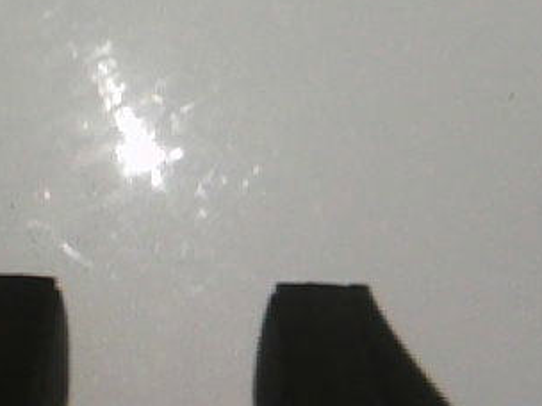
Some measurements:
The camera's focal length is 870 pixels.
the depth at the spot at [141, 403], in millimeters? Roughly is fine.
349 millimetres
the depth at the spot at [79, 314], in millimeters? Roughly is fine.
364 millimetres
the depth at the spot at [0, 29], in millimeters? Roughly is fine.
427 millimetres
